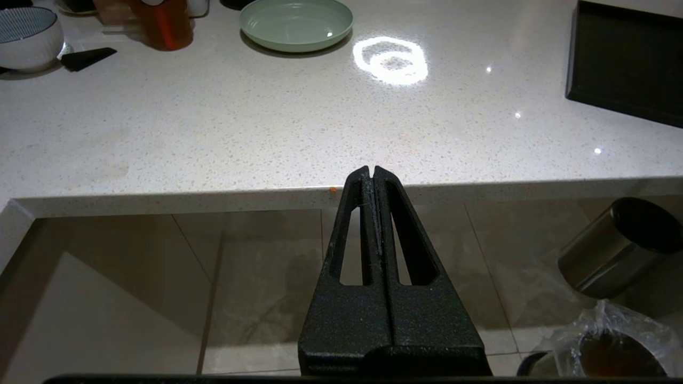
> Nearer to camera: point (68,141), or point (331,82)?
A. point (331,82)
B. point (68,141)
B. point (68,141)
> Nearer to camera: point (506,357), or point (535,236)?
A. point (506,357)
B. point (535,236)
A. point (506,357)
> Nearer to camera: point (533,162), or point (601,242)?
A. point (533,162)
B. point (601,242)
A. point (533,162)
